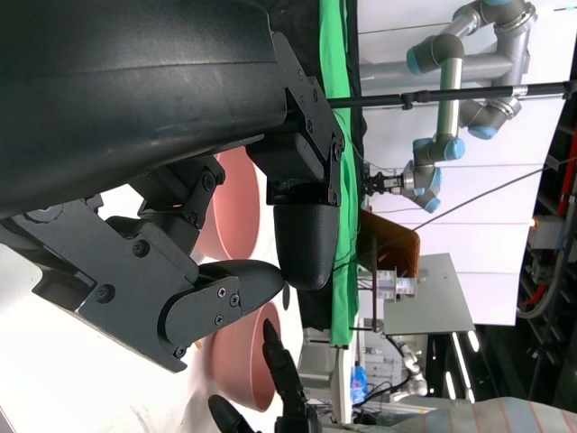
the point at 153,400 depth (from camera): 28.6 cm.
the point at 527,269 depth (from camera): 476.5 cm.
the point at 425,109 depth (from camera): 191.1 cm.
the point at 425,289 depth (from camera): 166.1 cm.
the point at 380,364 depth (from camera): 390.7 cm.
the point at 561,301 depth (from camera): 404.8 cm.
